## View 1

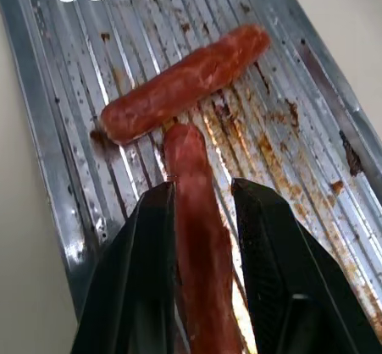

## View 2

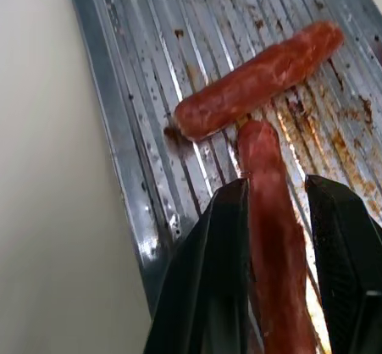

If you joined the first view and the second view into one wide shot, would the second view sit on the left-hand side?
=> yes
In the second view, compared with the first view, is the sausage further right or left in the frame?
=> right
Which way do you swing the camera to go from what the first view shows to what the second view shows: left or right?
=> left
